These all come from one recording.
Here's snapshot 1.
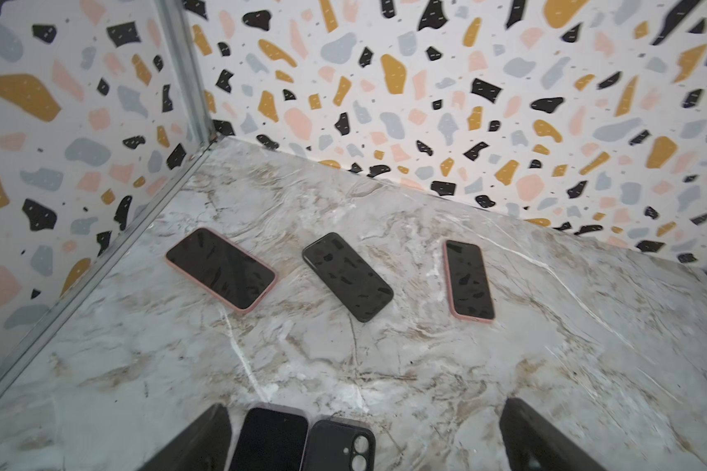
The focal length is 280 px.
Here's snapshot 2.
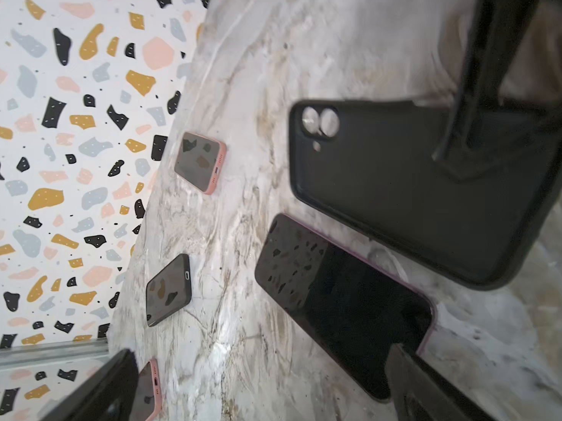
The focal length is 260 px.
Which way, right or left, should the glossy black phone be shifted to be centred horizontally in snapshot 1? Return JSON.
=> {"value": "left"}
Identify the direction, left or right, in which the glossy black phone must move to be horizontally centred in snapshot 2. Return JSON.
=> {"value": "right"}
